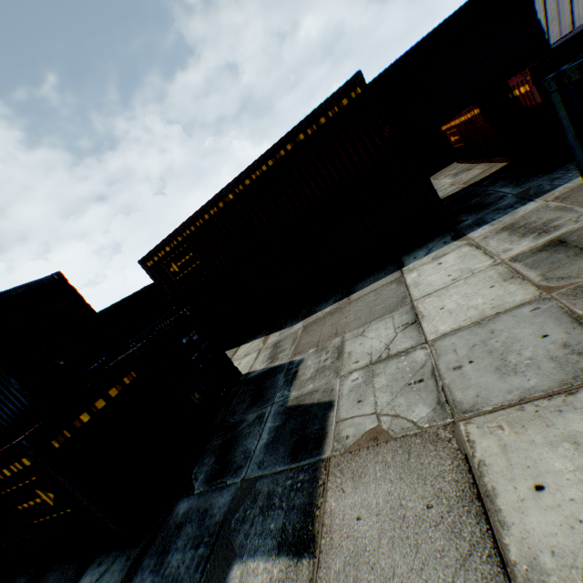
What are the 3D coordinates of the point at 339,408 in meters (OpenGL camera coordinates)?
(0.92, -2.24, -5.58)

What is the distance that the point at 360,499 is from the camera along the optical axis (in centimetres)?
379

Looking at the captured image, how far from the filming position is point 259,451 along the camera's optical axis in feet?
19.5

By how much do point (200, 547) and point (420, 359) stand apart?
486cm

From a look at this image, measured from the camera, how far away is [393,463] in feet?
12.9

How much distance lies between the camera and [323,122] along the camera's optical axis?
10.2 metres

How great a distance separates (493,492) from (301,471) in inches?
110

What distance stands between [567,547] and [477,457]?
39.5 inches

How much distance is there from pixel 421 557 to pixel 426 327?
4.04 m

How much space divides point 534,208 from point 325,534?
9.01 meters

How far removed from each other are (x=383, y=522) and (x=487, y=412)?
6.16 feet

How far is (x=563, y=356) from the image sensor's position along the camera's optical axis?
3.78 metres

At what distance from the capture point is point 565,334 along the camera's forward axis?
4.04 m

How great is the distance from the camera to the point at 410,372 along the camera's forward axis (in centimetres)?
526

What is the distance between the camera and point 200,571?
432 cm

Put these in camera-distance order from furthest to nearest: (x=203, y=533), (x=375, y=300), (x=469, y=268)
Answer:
(x=375, y=300) → (x=469, y=268) → (x=203, y=533)

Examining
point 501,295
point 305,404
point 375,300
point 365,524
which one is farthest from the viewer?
point 375,300

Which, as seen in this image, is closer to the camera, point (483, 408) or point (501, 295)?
point (483, 408)

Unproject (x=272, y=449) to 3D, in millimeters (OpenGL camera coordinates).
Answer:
(-368, -3111, -5738)

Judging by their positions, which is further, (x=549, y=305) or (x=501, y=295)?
(x=501, y=295)

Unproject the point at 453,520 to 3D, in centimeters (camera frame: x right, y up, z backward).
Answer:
(166, -236, -300)

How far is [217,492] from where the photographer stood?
5.64 metres
